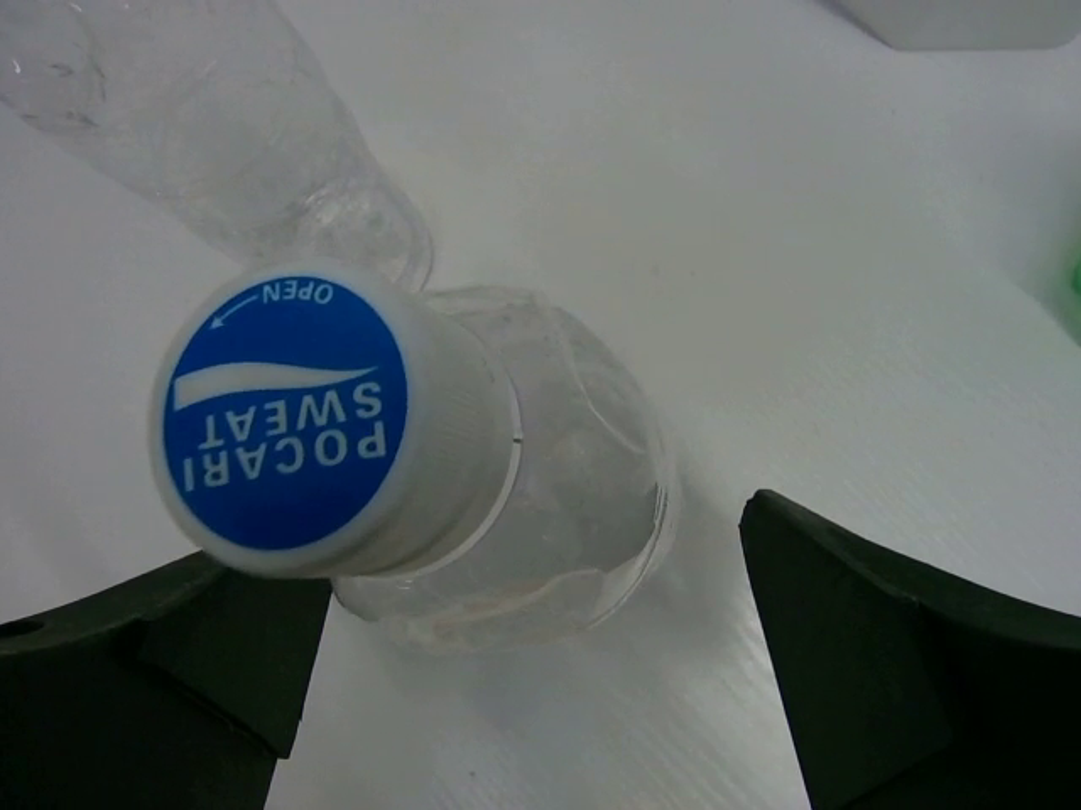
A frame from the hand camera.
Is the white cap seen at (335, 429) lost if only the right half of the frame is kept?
yes
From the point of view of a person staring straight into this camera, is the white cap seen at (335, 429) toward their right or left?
right
